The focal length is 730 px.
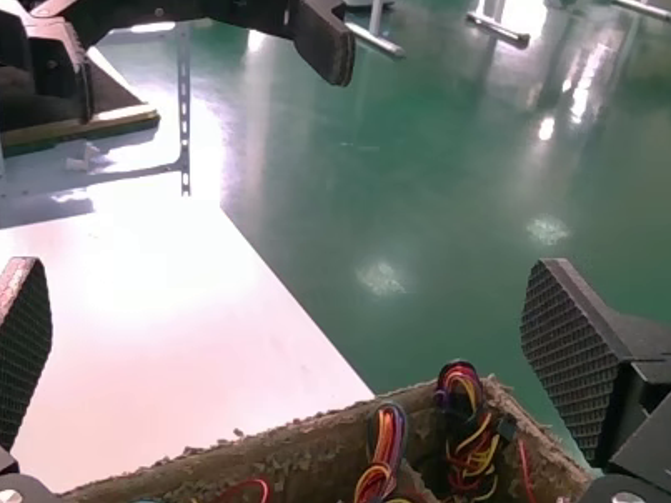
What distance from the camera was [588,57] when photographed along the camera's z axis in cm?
397.1

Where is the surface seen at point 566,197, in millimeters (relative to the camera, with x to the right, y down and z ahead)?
(810, -194, 2706)

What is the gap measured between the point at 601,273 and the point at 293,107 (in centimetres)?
147.2

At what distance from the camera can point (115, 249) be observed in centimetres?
101.1

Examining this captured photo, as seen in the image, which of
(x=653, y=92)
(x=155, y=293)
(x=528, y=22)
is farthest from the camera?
(x=528, y=22)

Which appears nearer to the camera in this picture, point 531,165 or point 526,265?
point 526,265

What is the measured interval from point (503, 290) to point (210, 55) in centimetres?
212.6

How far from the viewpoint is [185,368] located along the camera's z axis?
83.1 cm

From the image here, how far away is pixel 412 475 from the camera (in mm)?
451

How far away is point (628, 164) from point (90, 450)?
2689mm

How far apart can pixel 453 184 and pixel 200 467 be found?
2.385 m

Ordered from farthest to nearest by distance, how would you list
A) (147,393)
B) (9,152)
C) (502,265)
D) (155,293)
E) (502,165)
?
(502,165) > (502,265) > (9,152) > (155,293) > (147,393)

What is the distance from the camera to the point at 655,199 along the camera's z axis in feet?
9.022

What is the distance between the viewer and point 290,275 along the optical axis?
215.3 cm

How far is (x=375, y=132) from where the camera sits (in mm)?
3018

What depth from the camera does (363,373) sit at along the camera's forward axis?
184.8 cm

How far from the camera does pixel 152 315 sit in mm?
902

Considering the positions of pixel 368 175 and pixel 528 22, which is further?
pixel 528 22

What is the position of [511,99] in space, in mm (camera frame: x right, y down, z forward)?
(793, -698, 3434)

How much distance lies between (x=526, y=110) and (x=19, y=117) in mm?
2276

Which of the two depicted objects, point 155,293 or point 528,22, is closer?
point 155,293

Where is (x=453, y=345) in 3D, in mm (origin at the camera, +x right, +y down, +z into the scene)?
(303, 246, 1974)

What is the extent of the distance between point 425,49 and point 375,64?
0.380m
